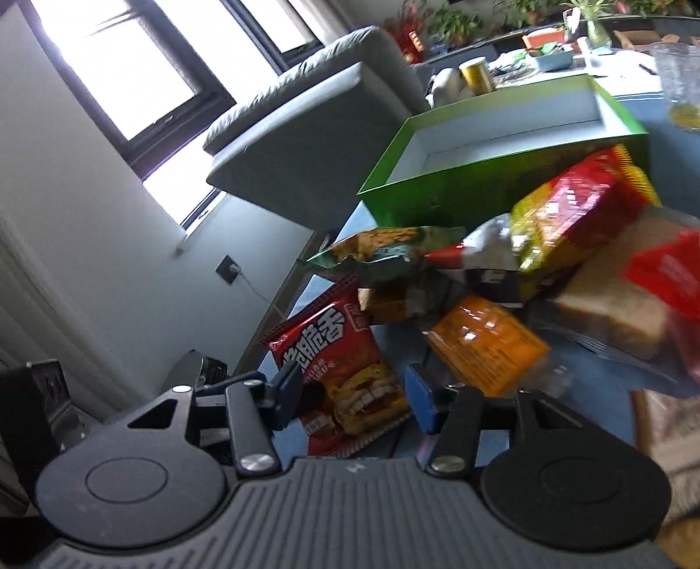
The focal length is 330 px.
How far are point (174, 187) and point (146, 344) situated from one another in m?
0.633

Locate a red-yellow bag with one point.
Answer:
(578,219)

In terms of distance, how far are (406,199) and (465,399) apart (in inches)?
9.14

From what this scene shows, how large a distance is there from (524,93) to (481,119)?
72 mm

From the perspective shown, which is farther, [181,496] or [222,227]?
[222,227]

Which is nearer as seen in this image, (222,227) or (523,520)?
(523,520)

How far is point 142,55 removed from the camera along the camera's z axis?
0.925 m

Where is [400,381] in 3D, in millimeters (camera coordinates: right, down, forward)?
(33, 63, 219)

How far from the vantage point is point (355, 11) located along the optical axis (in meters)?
1.810

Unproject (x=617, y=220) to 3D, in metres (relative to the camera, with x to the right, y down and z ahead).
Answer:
(0.140, -0.037, 0.127)

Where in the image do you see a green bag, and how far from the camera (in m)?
[385,254], 0.205 m

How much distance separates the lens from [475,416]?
74 mm

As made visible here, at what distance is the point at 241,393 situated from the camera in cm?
8.8

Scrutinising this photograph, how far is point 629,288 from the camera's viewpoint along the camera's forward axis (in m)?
0.136

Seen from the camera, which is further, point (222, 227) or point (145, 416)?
point (222, 227)

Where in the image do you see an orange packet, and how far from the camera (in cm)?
[486, 342], 16.6 cm

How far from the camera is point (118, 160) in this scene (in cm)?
80.9

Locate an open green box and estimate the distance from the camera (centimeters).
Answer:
(481, 175), 23.6 centimeters

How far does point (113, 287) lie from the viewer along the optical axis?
780 millimetres

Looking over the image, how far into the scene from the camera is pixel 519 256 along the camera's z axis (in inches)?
7.15

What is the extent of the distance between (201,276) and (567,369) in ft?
3.706

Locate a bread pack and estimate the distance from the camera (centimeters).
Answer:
(613, 315), 13.6 centimeters
